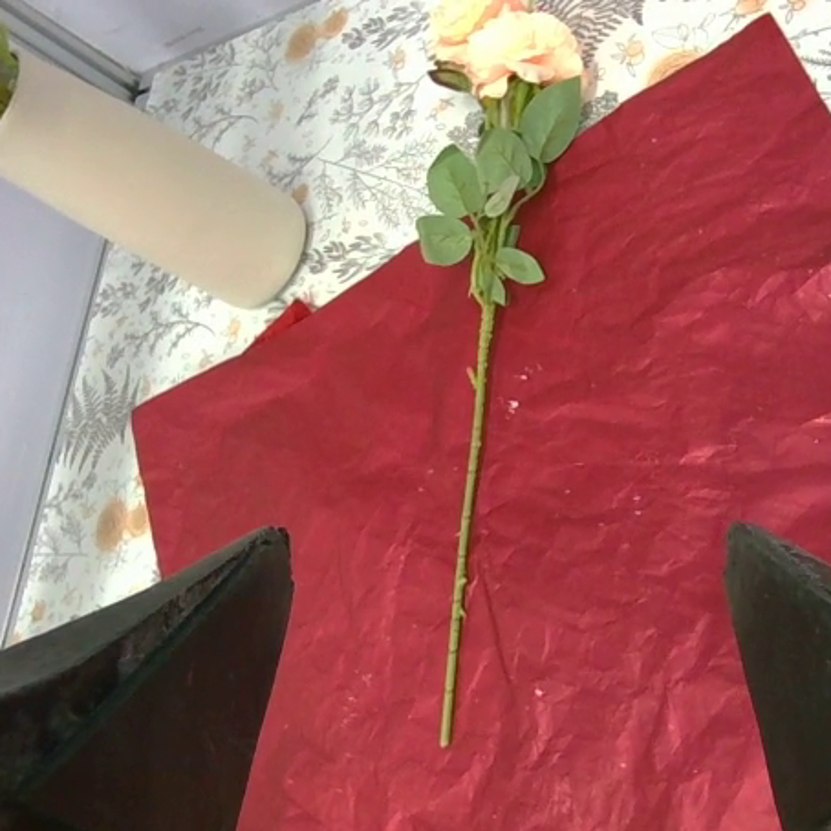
From the fingertips, how far forward (along the gripper axis) is the paper @ (744, 379)? 7.8 in forward.
Gripper needs to go left or right to reach the paper @ (744, 379)? My answer: right.
From the jaws, how far left or right is the big yellow rose @ (522, 46)? Close to 0.3 in to the right.
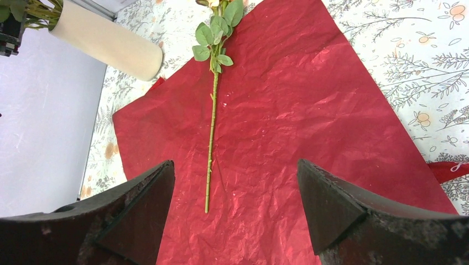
From the fingertips, how far forward (along the gripper axis) is the paper @ (305, 109)? 6.9 in forward.
Gripper needs to go left or right to reach the paper @ (305, 109)? My answer: right.
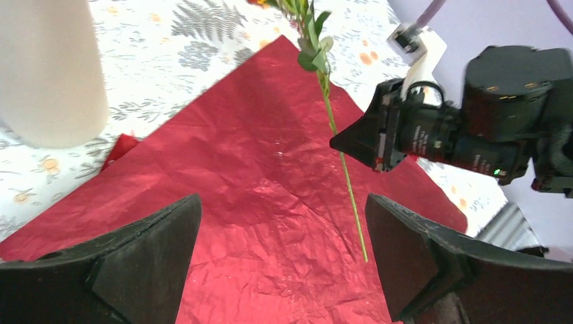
From the fingertips, how far forward (along the gripper axis) is the green stem @ (323, 77)? 10.0 in forward.
Gripper needs to go left or right to reach the green stem @ (323, 77)? My answer: right.
